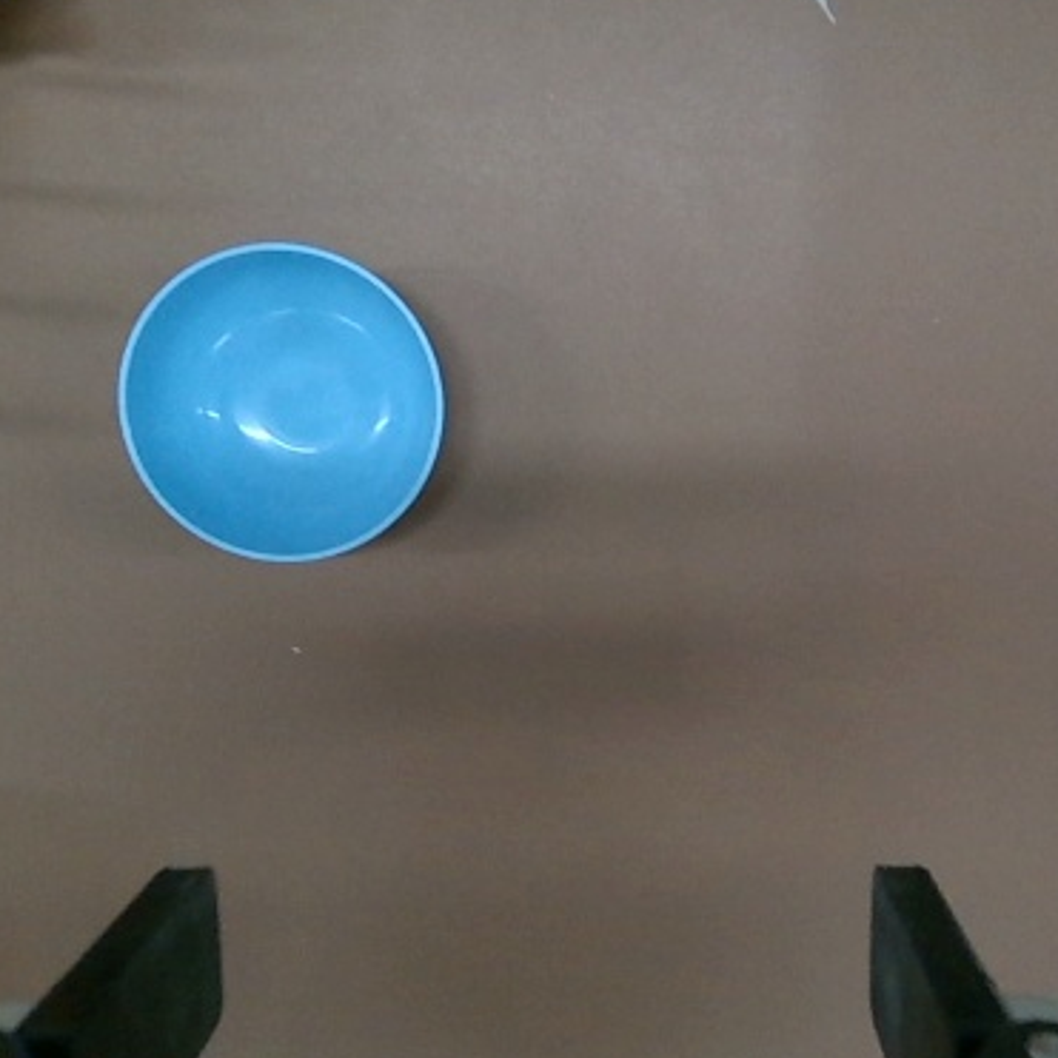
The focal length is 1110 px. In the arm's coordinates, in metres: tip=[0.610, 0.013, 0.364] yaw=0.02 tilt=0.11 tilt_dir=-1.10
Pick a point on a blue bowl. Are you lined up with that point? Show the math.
Blue bowl: at (278, 394)
Where the gripper would land: (558, 457)
Offset right in the picture: about -0.127 m
Offset up in the picture: about 0.035 m
Picture right, in the arm's axes = (cos(yaw), sin(yaw)) = (cos(0.02), sin(0.02)) = (1.000, 0.020)
Picture up, in the arm's axes = (-sin(yaw), cos(yaw)) = (-0.020, 1.000)
Move = offset right * picture right + offset up * picture up = -0.127 * (1.000, 0.020) + 0.035 * (-0.020, 1.000) = (-0.128, 0.032) m
Target = tip + move = (0.610, 0.013) + (-0.128, 0.032) = (0.482, 0.045) m
Length of the move = sqrt((-0.128)^2 + 0.032^2) = 0.132 m
Lined up (within 0.02 m)? 0.132 >= 0.02, so no
